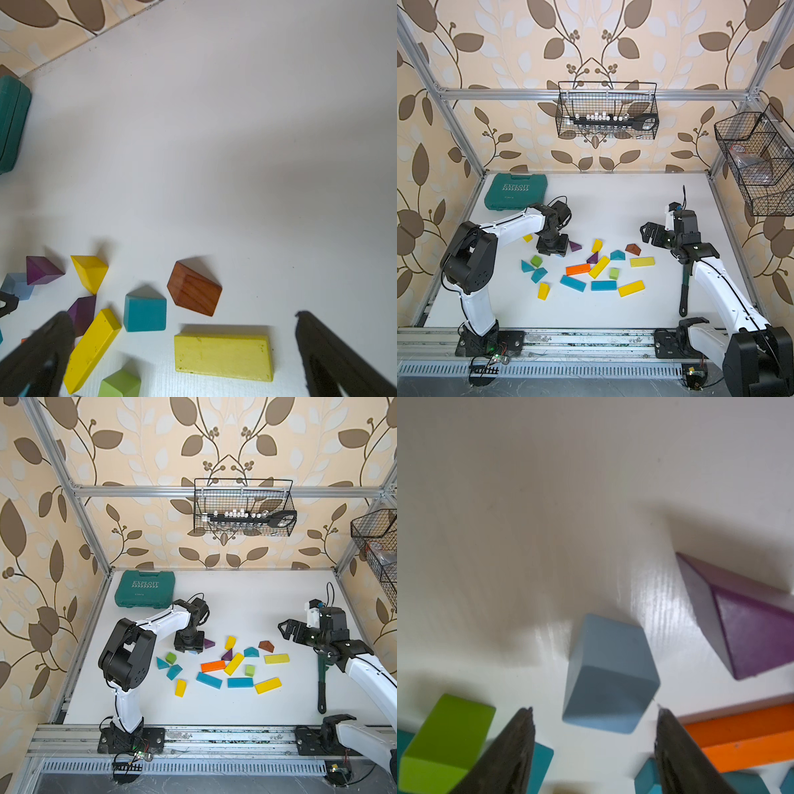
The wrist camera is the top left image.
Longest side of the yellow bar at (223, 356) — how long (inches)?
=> 3.4 inches
